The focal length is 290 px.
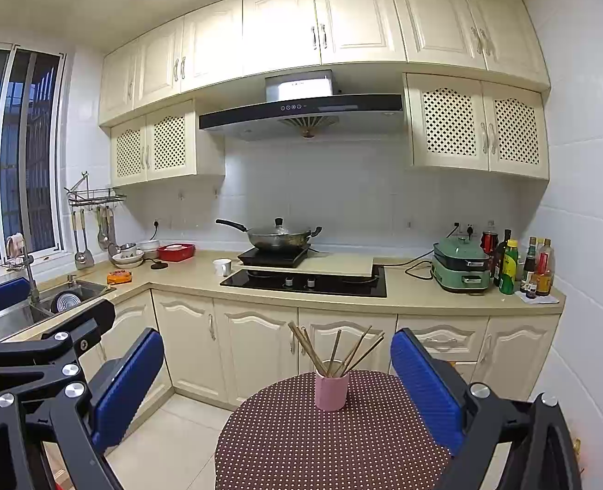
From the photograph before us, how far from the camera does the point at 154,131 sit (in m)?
1.402

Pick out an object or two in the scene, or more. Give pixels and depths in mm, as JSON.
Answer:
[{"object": "round table", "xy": [324, 458], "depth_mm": 455}, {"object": "black hob", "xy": [305, 281], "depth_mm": 1263}, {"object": "green cooker", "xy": [462, 268], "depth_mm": 1039}, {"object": "pink cup", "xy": [331, 391], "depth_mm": 583}, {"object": "wok", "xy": [277, 238], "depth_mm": 1280}]

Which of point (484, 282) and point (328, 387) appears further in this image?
point (484, 282)

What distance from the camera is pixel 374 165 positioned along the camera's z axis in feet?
4.789

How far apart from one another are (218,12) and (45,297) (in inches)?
67.35

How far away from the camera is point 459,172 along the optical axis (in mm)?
1270

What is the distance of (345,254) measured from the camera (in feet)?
4.814

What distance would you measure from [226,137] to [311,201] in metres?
0.672

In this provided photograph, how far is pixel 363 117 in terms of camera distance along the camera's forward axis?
42.92 inches

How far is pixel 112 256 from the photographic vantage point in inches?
59.61

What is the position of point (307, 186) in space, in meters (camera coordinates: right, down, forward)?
(0.033, -0.330, 1.575)

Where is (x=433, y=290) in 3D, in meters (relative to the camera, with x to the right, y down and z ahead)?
(0.570, 0.193, 1.119)

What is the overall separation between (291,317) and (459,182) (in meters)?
1.124

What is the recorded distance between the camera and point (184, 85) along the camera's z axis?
1.185 m

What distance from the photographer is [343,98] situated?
38.26 inches

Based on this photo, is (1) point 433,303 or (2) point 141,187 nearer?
(1) point 433,303

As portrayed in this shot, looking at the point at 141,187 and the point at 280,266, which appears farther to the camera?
the point at 141,187

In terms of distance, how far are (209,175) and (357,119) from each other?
862mm
